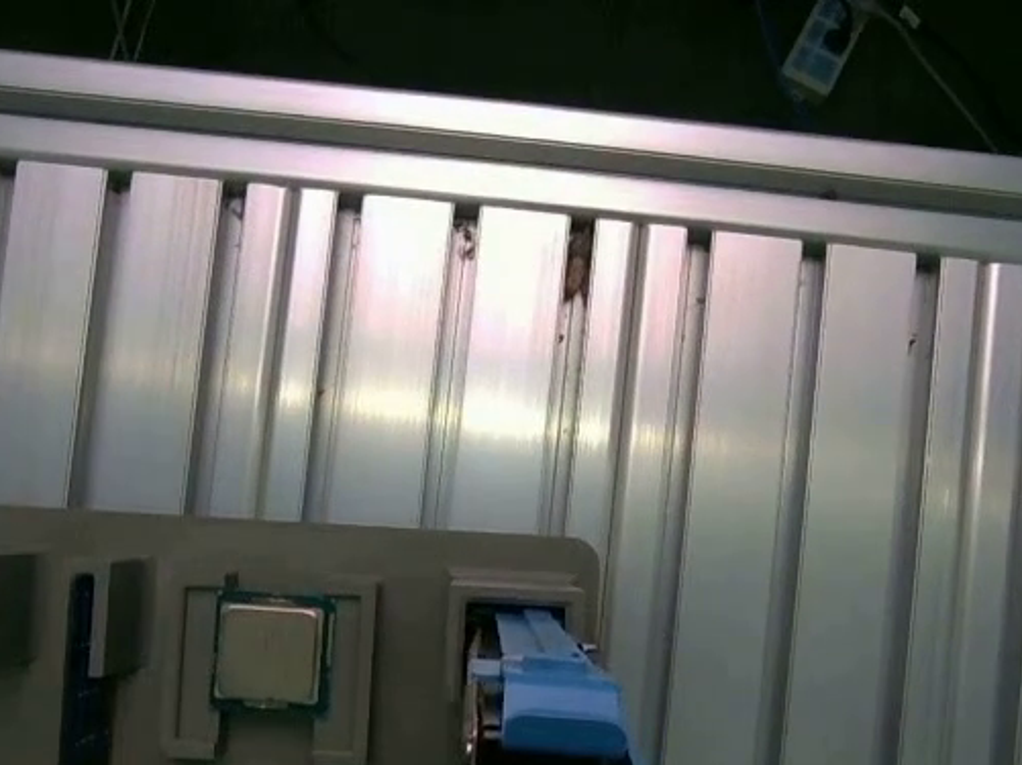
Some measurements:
68 millimetres of clearance, enough for the small square CPU chip? Answer: Yes
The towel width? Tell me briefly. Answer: I don't see any towel in this image.
